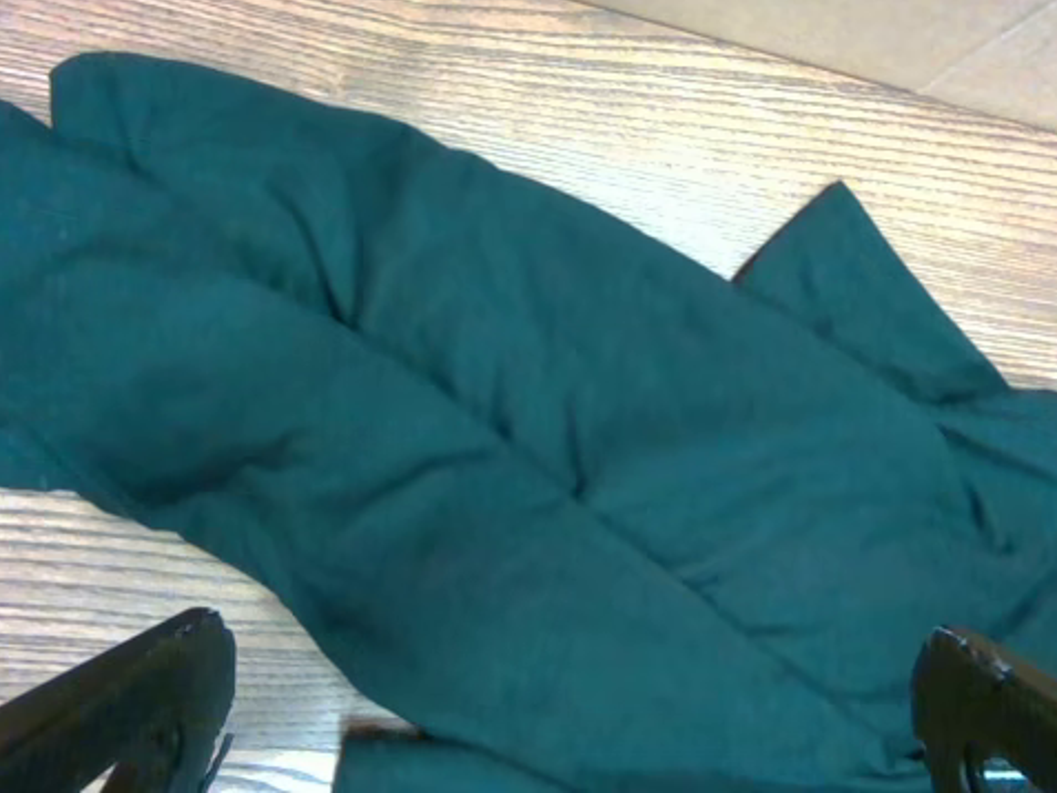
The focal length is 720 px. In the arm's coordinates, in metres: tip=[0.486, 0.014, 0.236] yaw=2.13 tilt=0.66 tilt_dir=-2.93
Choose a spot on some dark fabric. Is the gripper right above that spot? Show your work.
Dark fabric: at (617, 492)
Where the gripper would land: (438, 549)
Gap right in the image ~ 0.084 m
Gap up in the image ~ 0.027 m
Image right, in the arm's axes = (cos(yaw), sin(yaw)) = (cos(2.13), sin(2.13)) = (-0.531, 0.848)
Image up, in the arm's axes = (-sin(yaw), cos(yaw)) = (-0.848, -0.531)
Move = gap right * image right + gap up * image up = 0.084 * (-0.531, 0.848) + 0.027 * (-0.848, -0.531) = (-0.068, 0.057) m
Target = tip + move = (0.486, 0.014) + (-0.068, 0.057) = (0.418, 0.071) m
Length of the move = sqrt((-0.068)**2 + 0.057**2) = 0.089 m
Lined up (within 0.02 m)? 0.089 >= 0.02, so no
